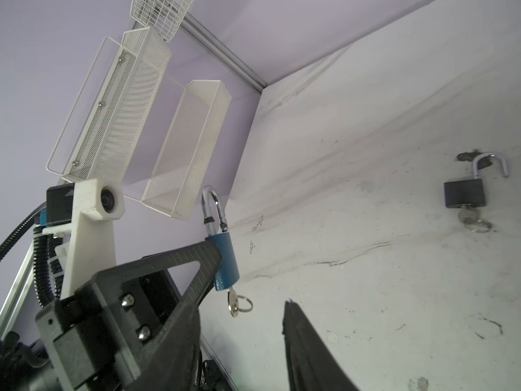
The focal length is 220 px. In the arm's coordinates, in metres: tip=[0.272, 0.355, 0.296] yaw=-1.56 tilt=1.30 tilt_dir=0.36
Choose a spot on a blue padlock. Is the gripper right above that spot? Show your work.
Blue padlock: at (226, 276)
Spot straight below the gripper: (440, 346)
Error right in the picture ~ -0.044 m
Error up in the picture ~ 0.031 m
Picture right, in the arm's axes = (cos(yaw), sin(yaw)) = (cos(-1.56), sin(-1.56)) = (0.011, -1.000)
Picture up, in the arm's axes = (-sin(yaw), cos(yaw)) = (1.000, 0.011)
Move = error right * picture right + error up * picture up = -0.044 * (0.011, -1.000) + 0.031 * (1.000, 0.011) = (0.031, 0.044) m
Goal = tip + move = (0.272, 0.355) + (0.031, 0.044) = (0.303, 0.399) m
Length of the move = sqrt(0.031**2 + 0.044**2) = 0.054 m
Lined up (within 0.02 m)? 0.054 >= 0.02, so no
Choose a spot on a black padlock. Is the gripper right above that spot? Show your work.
Black padlock: at (463, 192)
Spot straight below the gripper: (440, 346)
Error right in the picture ~ 0.089 m
Error up in the picture ~ 0.131 m
Picture right, in the arm's axes = (cos(yaw), sin(yaw)) = (cos(-1.56), sin(-1.56)) = (0.011, -1.000)
Picture up, in the arm's axes = (-sin(yaw), cos(yaw)) = (1.000, 0.011)
Move = error right * picture right + error up * picture up = 0.089 * (0.011, -1.000) + 0.131 * (1.000, 0.011) = (0.132, -0.088) m
Goal = tip + move = (0.272, 0.355) + (0.132, -0.088) = (0.404, 0.267) m
Length of the move = sqrt(0.132**2 + (-0.088)**2) = 0.159 m
Lined up (within 0.02 m)? 0.159 >= 0.02, so no
